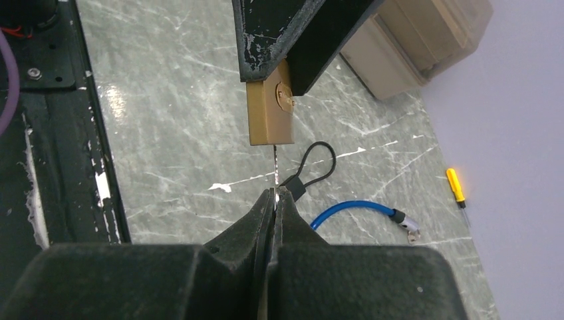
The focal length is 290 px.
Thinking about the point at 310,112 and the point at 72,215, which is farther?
the point at 310,112

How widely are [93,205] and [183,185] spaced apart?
0.330 feet

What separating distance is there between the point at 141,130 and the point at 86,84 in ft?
0.27

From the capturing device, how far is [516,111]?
1.942 feet

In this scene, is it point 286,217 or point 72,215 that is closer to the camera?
point 286,217

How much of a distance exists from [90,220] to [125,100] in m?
0.15

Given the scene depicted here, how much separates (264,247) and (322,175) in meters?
0.43

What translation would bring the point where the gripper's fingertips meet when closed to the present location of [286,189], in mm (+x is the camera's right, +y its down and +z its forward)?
(5, 26, 283)

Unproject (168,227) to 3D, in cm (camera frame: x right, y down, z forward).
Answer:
(-14.6, 8.4, 35.4)

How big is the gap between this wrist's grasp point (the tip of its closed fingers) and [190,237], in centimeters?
25.7

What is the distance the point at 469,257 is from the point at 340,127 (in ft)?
1.51

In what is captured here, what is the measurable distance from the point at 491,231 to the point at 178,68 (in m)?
0.75

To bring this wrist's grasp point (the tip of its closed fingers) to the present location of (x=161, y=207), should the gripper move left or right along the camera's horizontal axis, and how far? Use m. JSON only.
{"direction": "left", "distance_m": 0.149}

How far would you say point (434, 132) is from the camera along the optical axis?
0.74m

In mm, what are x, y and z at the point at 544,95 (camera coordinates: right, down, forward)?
(496, -123, 551)

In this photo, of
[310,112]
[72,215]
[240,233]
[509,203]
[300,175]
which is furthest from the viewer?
[509,203]

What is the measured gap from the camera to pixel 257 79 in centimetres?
12.4

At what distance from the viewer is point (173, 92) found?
15.72 inches

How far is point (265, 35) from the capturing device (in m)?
0.12

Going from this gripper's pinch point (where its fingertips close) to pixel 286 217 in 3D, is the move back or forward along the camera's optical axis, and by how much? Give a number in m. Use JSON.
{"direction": "back", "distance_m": 0.048}

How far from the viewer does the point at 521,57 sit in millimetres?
570

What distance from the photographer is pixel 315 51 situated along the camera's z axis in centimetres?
16.9

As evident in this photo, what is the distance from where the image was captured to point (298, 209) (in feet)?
1.51

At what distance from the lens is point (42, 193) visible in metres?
0.30

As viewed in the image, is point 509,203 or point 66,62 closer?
point 66,62

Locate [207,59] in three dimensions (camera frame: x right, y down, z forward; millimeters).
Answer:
(-122, -152, 442)

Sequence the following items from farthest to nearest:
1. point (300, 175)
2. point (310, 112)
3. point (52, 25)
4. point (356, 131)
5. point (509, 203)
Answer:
point (509, 203) > point (356, 131) > point (310, 112) > point (300, 175) > point (52, 25)
